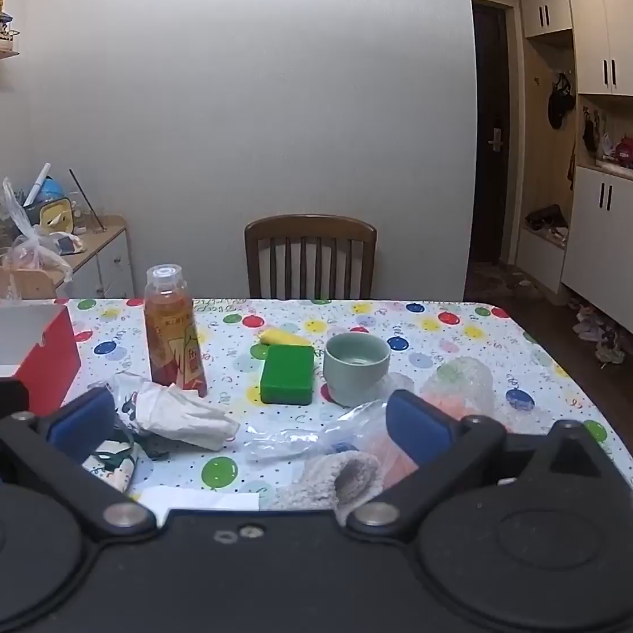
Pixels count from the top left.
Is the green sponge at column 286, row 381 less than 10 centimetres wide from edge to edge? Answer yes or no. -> Yes.
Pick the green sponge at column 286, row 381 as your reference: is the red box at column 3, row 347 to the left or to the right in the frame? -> Left.
